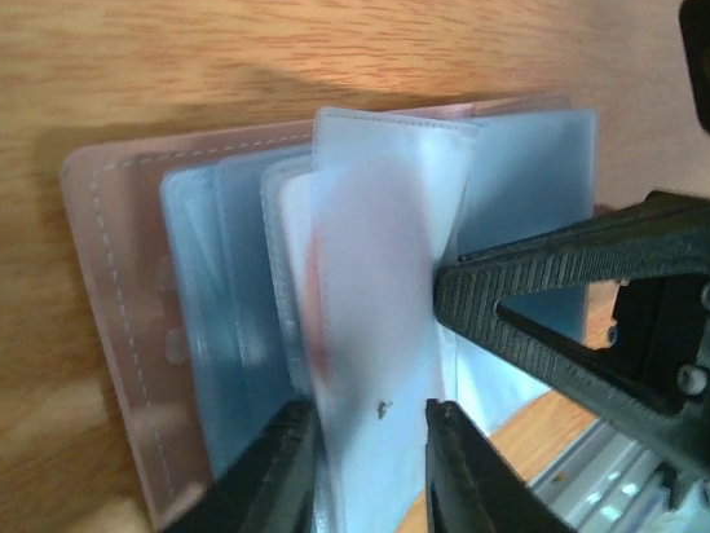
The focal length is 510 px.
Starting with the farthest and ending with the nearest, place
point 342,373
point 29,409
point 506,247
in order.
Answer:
point 506,247 → point 342,373 → point 29,409

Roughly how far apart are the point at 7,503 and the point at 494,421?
0.442 feet

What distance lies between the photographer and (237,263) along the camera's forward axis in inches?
3.78

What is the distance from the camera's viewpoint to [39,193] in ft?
0.25

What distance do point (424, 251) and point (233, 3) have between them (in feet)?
0.22

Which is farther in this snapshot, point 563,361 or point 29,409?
point 563,361

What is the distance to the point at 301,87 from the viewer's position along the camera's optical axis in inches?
4.06

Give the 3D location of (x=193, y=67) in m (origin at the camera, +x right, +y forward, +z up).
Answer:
(-0.028, 0.088, 0.035)

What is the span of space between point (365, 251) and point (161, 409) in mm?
49

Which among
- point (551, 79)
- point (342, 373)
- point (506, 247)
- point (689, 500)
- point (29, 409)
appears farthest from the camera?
point (689, 500)

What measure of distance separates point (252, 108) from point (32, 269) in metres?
0.05

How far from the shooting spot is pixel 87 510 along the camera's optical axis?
0.09 metres

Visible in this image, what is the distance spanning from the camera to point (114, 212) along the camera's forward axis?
0.08m

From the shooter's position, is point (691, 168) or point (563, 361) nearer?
point (563, 361)

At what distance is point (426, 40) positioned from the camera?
124 mm

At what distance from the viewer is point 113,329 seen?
0.287 ft

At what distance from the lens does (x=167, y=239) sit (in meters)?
0.09

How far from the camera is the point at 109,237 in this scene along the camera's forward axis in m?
0.08

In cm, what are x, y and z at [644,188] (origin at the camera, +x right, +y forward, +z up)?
(13.9, 23.6, 3.7)

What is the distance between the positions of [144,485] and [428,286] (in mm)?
75

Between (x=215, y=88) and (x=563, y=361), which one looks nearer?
(x=215, y=88)

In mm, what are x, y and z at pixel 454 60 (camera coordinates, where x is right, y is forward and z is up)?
(27, 132, 55)

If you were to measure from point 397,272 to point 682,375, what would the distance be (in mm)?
74
